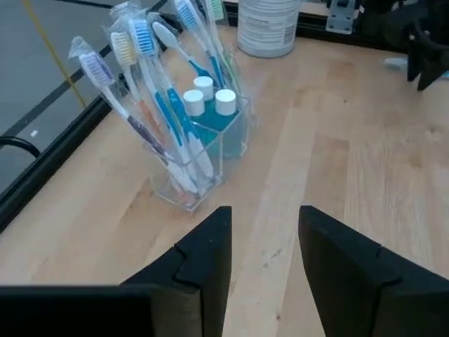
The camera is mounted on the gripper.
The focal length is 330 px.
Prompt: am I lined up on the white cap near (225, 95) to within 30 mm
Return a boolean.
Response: true

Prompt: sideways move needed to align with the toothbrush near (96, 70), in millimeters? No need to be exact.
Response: Looks like 125 mm to the left.

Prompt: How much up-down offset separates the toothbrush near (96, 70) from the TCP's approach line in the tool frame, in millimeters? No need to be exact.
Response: 34 mm up in the tool frame.

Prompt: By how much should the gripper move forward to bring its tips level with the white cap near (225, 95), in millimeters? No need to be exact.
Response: The white cap near (225, 95) is 261 mm ahead.

